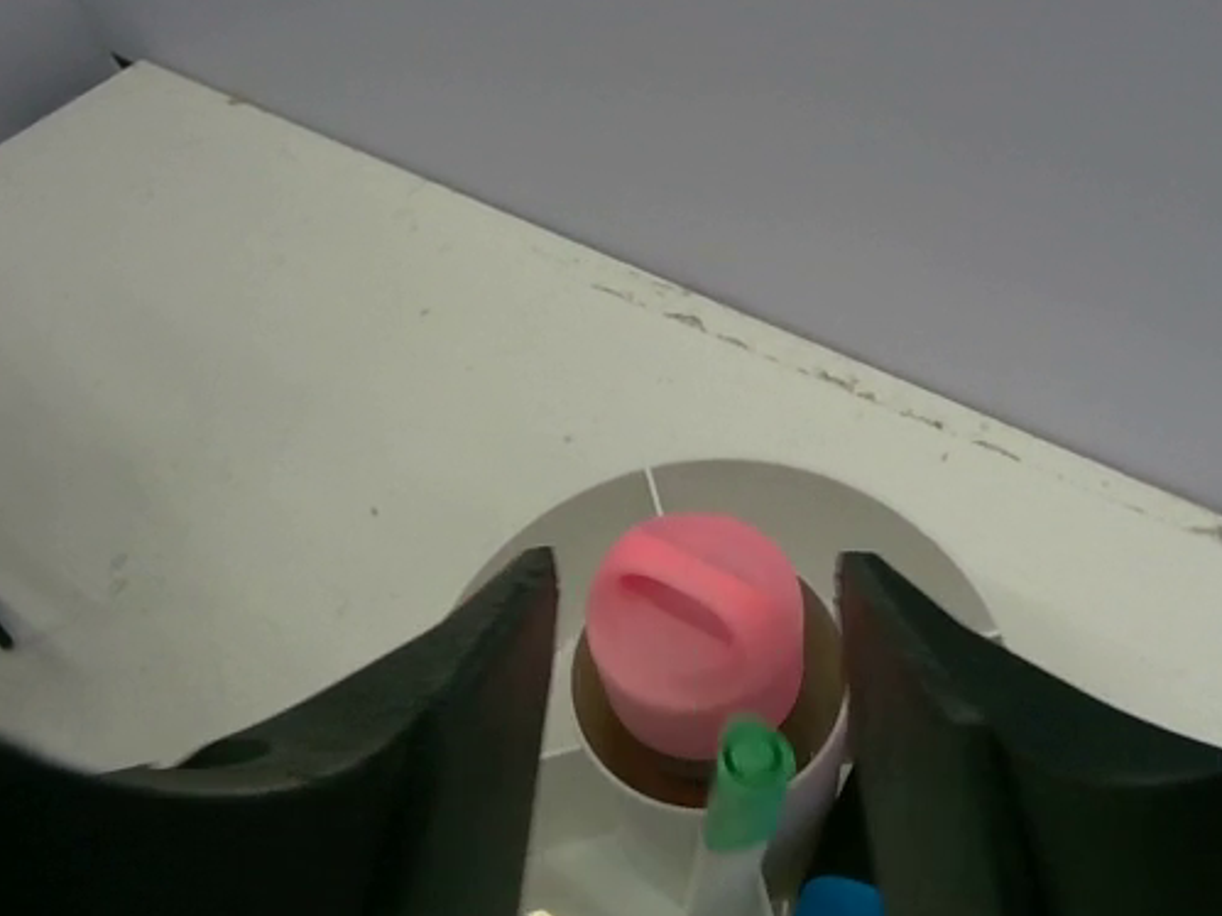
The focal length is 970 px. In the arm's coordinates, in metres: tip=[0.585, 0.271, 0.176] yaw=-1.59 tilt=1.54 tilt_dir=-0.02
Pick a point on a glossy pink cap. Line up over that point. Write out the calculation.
Glossy pink cap: pixel (694, 613)
Spot straight below the gripper: (704, 656)
Gap right in the picture: about -0.001 m
Gap up in the picture: about 0.007 m
Picture right, in the arm's axes = (cos(yaw), sin(yaw)) = (cos(-1.59), sin(-1.59)) = (-0.019, -1.000)
Picture up, in the arm's axes = (-sin(yaw), cos(yaw)) = (1.000, -0.019)
Move = gap right * picture right + gap up * picture up = -0.001 * (-0.019, -1.000) + 0.007 * (1.000, -0.019) = (0.007, 0.001) m
Goal = tip + move = (0.585, 0.271) + (0.007, 0.001) = (0.592, 0.272) m
Distance to move = sqrt(0.007^2 + 0.001^2) = 0.007 m
Lined up before moving (within 0.02 m)? 0.007 < 0.02, so yes
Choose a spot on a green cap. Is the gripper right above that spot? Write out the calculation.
Green cap: pixel (755, 767)
Spot straight below the gripper: (704, 656)
Gap right in the picture: about 0.008 m
Gap up in the picture: about -0.020 m
Picture right, in the arm's axes = (cos(yaw), sin(yaw)) = (cos(-1.59), sin(-1.59)) = (-0.019, -1.000)
Picture up, in the arm's axes = (-sin(yaw), cos(yaw)) = (1.000, -0.019)
Move = gap right * picture right + gap up * picture up = 0.008 * (-0.019, -1.000) + (-0.020) * (1.000, -0.019) = (-0.020, -0.008) m
Goal = tip + move = (0.585, 0.271) + (-0.020, -0.008) = (0.565, 0.263) m
Distance to move = sqrt((-0.020)^2 + (-0.008)^2) = 0.022 m
Lined up (within 0.02 m)? 0.022 >= 0.02, so no
